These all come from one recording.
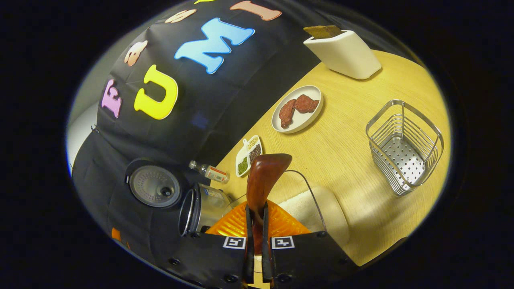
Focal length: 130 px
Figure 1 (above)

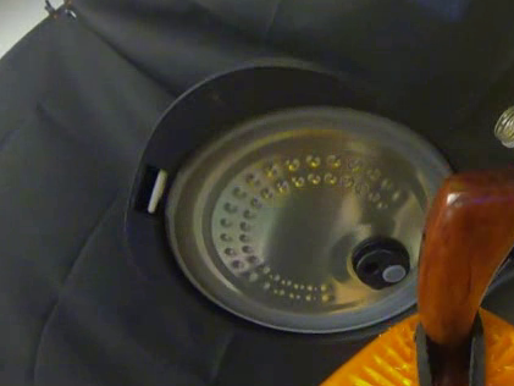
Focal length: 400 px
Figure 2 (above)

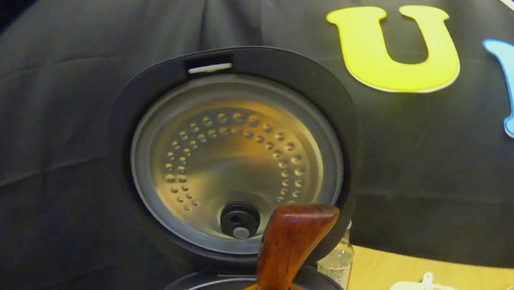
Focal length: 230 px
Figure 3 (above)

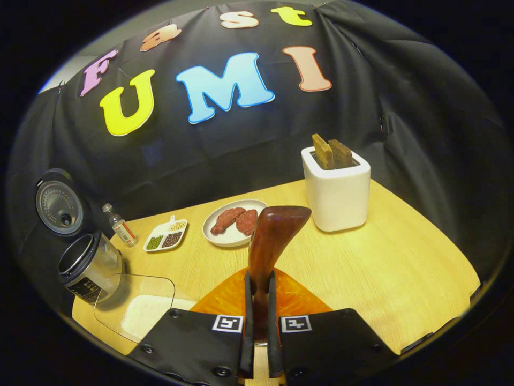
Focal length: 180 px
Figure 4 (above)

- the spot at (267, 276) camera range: 11 cm
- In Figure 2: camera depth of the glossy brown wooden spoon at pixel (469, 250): 8 cm
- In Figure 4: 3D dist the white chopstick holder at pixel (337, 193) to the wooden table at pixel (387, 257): 18 cm
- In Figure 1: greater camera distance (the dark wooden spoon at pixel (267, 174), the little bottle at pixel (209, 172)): the little bottle
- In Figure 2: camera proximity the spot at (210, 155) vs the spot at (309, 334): the spot at (210, 155)
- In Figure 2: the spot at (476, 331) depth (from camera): 10 cm
